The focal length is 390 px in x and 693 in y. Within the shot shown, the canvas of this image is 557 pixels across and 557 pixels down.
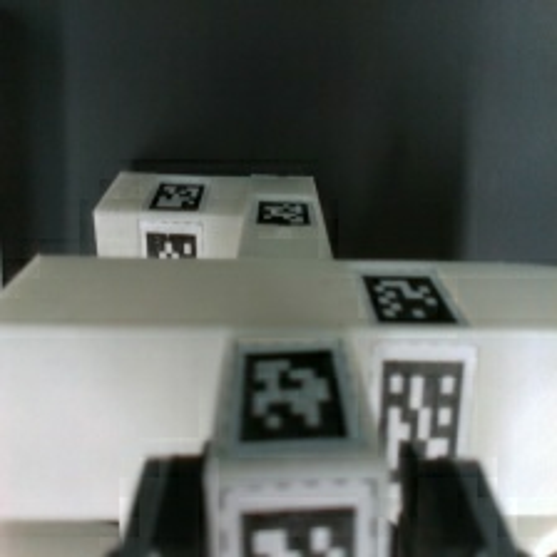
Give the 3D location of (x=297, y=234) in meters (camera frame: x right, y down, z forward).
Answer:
(0.005, -0.007, 0.126)

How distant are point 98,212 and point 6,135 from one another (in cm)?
6.9

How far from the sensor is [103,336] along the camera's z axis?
100 mm

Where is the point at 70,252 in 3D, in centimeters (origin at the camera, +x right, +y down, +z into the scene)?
(-10.6, -0.6, 19.8)

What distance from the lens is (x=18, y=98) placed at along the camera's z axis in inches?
7.18

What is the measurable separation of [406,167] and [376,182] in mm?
14

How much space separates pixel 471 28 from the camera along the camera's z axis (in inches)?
6.95

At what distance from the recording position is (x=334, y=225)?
193 millimetres

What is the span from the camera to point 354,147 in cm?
18.6

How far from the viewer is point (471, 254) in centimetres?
19.6

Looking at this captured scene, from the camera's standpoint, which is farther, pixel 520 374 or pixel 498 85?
pixel 498 85

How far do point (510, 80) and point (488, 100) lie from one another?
0.011 meters

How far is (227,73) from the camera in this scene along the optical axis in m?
0.180

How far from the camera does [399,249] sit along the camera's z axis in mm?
196

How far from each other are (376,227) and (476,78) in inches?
2.28

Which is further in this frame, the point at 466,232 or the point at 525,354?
the point at 466,232

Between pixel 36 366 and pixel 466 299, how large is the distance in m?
0.114

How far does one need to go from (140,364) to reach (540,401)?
0.344 feet

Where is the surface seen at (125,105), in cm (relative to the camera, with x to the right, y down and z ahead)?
(-7.3, -4.4, 18.3)

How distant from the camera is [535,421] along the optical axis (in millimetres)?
105

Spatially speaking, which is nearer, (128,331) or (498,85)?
(128,331)
